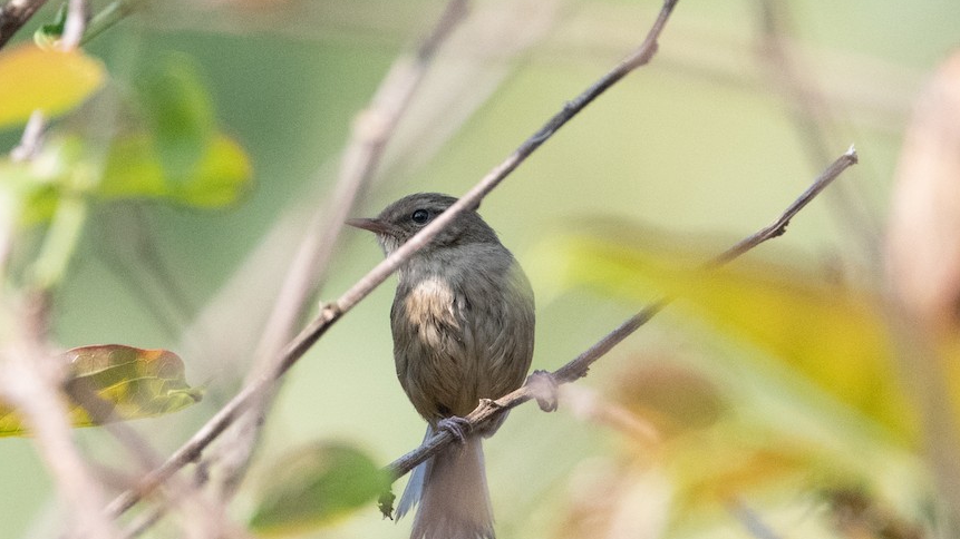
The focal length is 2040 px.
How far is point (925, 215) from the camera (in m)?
0.363
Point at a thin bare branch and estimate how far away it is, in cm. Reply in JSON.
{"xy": [617, 335], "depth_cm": 60.7}
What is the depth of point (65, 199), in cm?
39.3
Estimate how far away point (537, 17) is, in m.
0.430
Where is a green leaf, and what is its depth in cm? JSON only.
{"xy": [85, 382], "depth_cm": 51.3}
